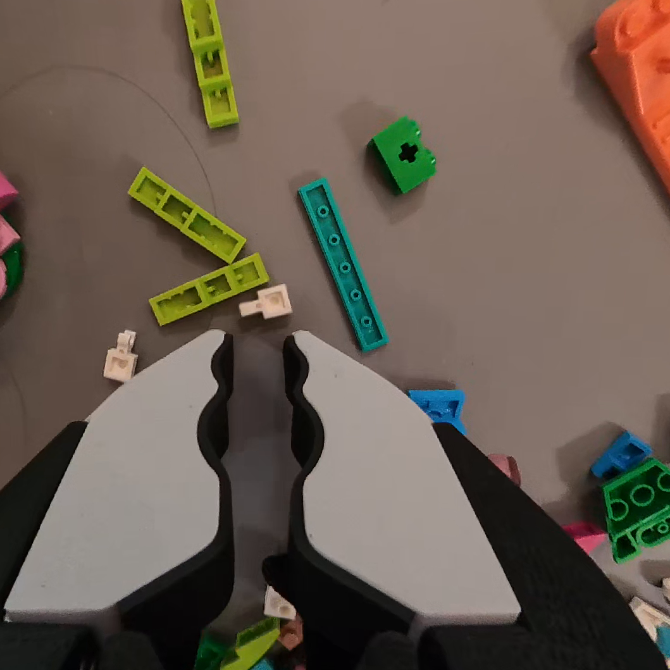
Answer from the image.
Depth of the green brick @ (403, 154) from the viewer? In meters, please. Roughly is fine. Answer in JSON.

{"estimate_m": 0.14}

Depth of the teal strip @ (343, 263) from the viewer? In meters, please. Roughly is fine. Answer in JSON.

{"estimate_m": 0.14}

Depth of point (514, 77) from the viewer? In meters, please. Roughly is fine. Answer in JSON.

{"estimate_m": 0.14}

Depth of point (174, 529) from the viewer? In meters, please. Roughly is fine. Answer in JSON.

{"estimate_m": 0.07}

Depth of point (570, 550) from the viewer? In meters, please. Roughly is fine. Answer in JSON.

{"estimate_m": 0.08}

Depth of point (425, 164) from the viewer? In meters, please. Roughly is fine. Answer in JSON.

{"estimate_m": 0.14}

